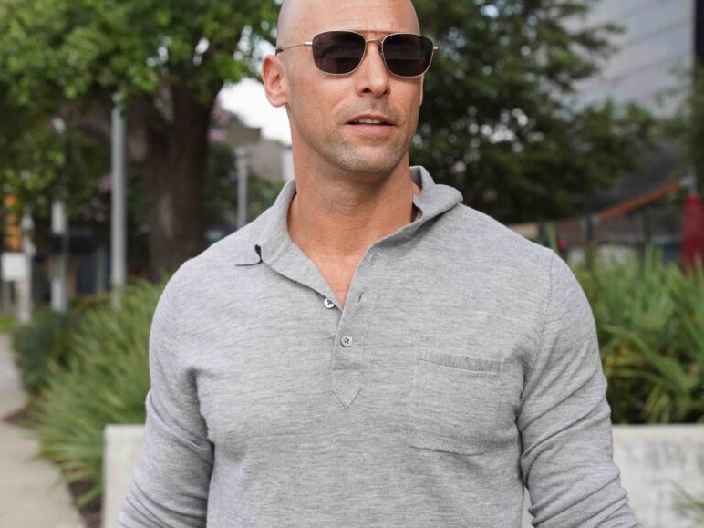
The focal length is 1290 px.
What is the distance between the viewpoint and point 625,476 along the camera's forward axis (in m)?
6.49

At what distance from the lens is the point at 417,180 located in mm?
2100

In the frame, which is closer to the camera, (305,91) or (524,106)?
(305,91)

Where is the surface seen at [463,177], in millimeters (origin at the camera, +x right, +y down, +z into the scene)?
(2322, -1801, 26930)

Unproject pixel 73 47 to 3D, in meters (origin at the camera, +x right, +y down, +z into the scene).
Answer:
(-2.33, -1.81, 10.83)

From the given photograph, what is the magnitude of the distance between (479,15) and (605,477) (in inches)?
756

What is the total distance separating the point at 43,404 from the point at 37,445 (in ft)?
5.23

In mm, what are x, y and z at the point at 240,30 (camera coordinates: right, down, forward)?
(-955, -1994, 11049)

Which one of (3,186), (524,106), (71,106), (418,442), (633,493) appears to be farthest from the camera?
(524,106)

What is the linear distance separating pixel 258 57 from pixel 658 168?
44.0m

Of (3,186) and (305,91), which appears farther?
(3,186)

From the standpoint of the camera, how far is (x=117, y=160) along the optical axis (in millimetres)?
14698

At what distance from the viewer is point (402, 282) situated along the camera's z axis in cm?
183

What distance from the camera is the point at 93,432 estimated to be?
26.7 feet

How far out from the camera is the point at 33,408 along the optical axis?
14125mm

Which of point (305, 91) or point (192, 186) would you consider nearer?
point (305, 91)

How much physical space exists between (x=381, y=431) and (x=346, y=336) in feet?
0.46

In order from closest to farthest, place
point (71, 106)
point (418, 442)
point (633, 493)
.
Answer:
point (418, 442)
point (633, 493)
point (71, 106)

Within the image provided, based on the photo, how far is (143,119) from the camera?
13738 millimetres

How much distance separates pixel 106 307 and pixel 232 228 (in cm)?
1262

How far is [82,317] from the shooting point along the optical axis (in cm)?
1327

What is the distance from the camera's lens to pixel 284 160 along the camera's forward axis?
13.8 m

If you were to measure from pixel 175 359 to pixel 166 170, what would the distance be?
12056 mm
